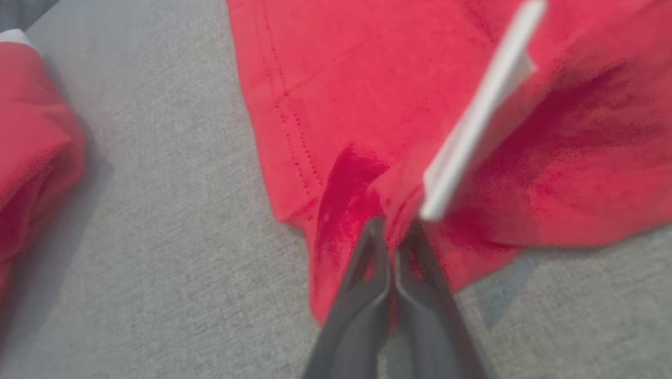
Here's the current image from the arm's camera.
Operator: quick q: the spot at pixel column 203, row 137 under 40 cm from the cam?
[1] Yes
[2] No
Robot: [1] Yes
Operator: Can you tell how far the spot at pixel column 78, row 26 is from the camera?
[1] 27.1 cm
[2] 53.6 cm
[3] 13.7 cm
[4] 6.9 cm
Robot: [1] 27.1 cm
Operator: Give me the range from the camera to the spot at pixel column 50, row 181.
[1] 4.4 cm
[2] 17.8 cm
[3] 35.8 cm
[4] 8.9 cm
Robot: [2] 17.8 cm
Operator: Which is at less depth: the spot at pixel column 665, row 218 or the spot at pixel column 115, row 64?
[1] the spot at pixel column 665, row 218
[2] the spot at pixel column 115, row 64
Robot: [1] the spot at pixel column 665, row 218
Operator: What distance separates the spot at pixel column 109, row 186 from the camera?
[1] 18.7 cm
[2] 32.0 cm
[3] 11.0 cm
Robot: [1] 18.7 cm
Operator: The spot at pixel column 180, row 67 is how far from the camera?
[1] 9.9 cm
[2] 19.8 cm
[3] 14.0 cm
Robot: [2] 19.8 cm
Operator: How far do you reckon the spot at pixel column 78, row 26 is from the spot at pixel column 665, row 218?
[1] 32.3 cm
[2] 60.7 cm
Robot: [1] 32.3 cm
